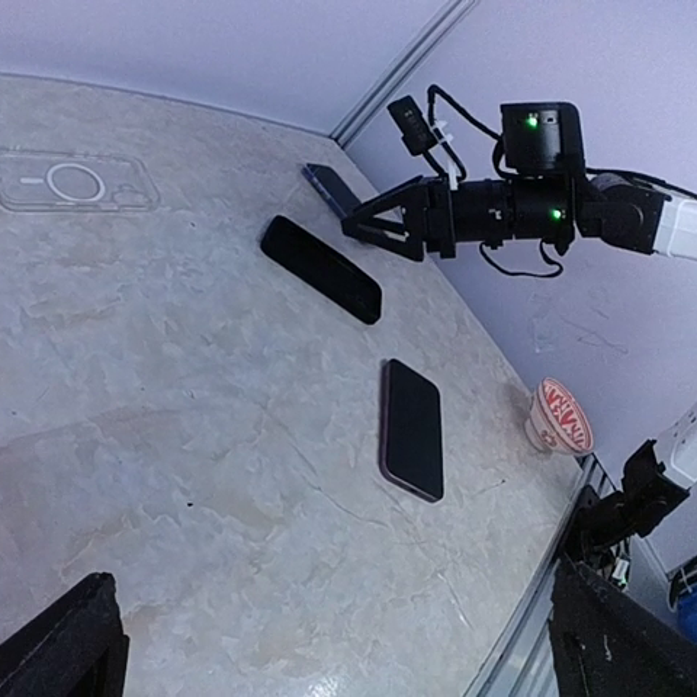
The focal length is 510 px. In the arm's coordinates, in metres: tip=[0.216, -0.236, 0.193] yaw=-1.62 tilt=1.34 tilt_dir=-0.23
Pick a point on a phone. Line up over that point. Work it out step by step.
Phone: at (410, 427)
Spot straight below the gripper: (103, 683)
Error right in the picture ~ 0.225 m
Error up in the picture ~ 0.261 m
Picture right, in the arm's axes = (cos(yaw), sin(yaw)) = (cos(-1.62), sin(-1.62)) = (-0.049, -0.999)
Picture up, in the arm's axes = (-sin(yaw), cos(yaw)) = (0.999, -0.049)
Move = error right * picture right + error up * picture up = 0.225 * (-0.049, -0.999) + 0.261 * (0.999, -0.049) = (0.250, -0.238) m
New position = tip + move = (0.216, -0.236) + (0.250, -0.238) = (0.466, -0.474) m
Distance to move = sqrt(0.250**2 + (-0.238)**2) = 0.345 m
Lined up to begin with (within 0.02 m)? 0.345 >= 0.02, so no
